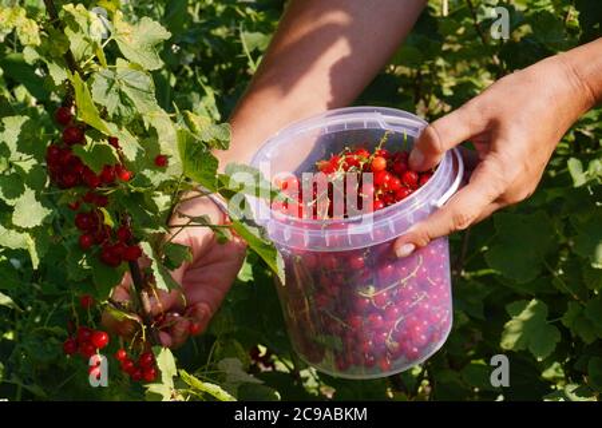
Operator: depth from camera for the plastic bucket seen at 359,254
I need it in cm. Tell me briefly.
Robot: Maybe 98.0 centimeters.
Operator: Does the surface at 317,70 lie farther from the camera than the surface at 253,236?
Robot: Yes
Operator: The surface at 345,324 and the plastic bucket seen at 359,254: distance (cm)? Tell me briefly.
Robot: Around 5.2 centimeters.
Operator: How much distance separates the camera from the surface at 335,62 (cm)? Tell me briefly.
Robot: Around 112.9 centimeters.
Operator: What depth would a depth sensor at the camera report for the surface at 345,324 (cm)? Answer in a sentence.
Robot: It's roughly 100.5 centimeters from the lens.
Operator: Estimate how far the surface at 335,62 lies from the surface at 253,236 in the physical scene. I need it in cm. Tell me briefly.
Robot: About 30.6 centimeters, straight-line.
